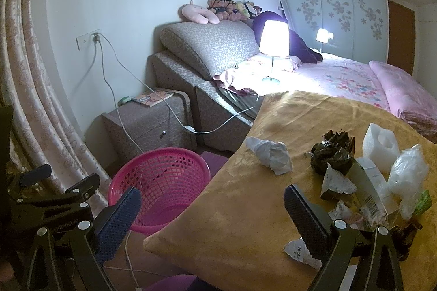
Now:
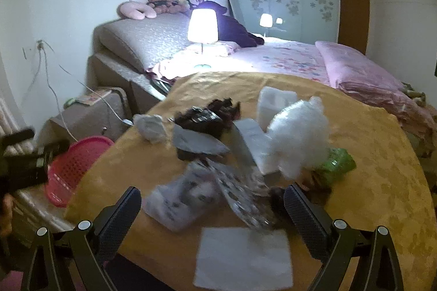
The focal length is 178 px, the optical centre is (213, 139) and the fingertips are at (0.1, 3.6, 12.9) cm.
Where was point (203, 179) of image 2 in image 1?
[351, 222]
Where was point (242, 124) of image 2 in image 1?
[363, 163]
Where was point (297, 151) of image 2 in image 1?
[414, 196]
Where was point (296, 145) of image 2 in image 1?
[414, 191]
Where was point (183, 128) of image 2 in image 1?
[330, 168]
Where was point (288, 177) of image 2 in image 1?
[404, 217]
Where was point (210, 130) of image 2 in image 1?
[342, 167]
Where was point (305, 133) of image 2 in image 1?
[420, 181]
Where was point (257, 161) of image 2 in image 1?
[382, 202]
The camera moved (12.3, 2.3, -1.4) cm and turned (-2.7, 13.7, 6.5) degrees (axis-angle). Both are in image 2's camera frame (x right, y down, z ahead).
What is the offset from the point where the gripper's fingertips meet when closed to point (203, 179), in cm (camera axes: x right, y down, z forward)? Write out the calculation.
Match in image 1: (351, 222)
Lens distortion: too large to triangulate
Depth by eye ≈ 17.4 cm
Right of the camera ≈ -1.0 cm
Down from the camera ≈ 4.1 cm
Offset = (right, down, depth) - fingertips = (-1.0, 4.1, 17.4) - (0.1, 3.6, 12.9) = (-1.1, 0.5, 4.5) cm
Between the fingers? no
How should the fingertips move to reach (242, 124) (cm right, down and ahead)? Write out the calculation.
Match in image 1: (363, 163)
Lens distortion: too large to triangulate
Depth by eye ≈ 23.6 cm
Right of the camera = (x - centre x) · depth / focal length = (242 - 213) · 23.6 / 178 = 3.8 cm
Down from the camera = (y - centre y) · depth / focal length = (124 - 139) · 23.6 / 178 = -2.0 cm
Offset = (right, down, depth) - fingertips = (3.8, -2.0, 23.6) - (0.1, 3.6, 12.9) = (3.7, -5.6, 10.7) cm
Between the fingers? no
